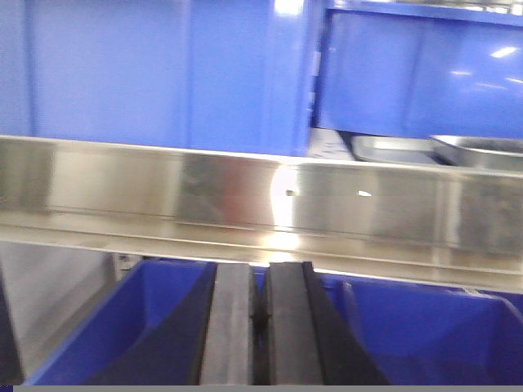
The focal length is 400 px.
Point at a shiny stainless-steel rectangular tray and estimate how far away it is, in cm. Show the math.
Location: (371, 149)
Opposite edges: (353, 148), (433, 152)
Size in pixels = sqrt((433 - 353)**2 + (152 - 148)**2) = 80 px
Real size ~ 9.9 cm
Distance = focal length * real size / size in pixels = 400 * 9.9 / 80 = 49.5 cm
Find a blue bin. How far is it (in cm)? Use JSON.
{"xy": [427, 334], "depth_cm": 88.7}
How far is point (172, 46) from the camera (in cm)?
33.8
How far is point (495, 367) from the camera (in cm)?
85.8
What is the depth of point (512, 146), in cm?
49.1
